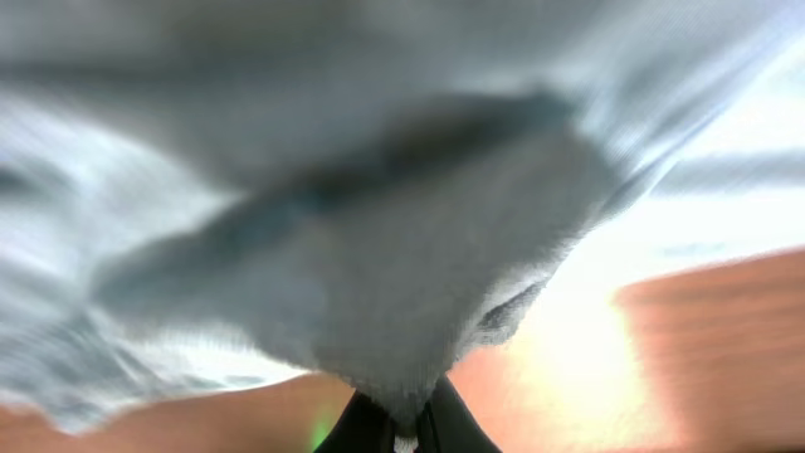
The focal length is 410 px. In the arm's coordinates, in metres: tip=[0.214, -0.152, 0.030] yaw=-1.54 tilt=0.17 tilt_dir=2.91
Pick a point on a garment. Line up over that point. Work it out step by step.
Garment: at (311, 176)
Spot straight below the gripper: (408, 253)
Error right in the image ≈ -0.028 m
Error up in the image ≈ 0.026 m
Image right, in the arm's axes = (cos(yaw), sin(yaw)) = (cos(-1.54), sin(-1.54)) = (0.031, -1.000)
Image up, in the arm's axes = (-sin(yaw), cos(yaw)) = (1.000, 0.031)
Move = error right * image right + error up * image up = -0.028 * (0.031, -1.000) + 0.026 * (1.000, 0.031) = (0.025, 0.029) m
Target = tip + move = (0.214, -0.152) + (0.025, 0.029) = (0.239, -0.123) m
Length of the move = sqrt(0.025^2 + 0.029^2) = 0.038 m
Lined up before the move (within 0.02 m)? 0.038 >= 0.02, so no
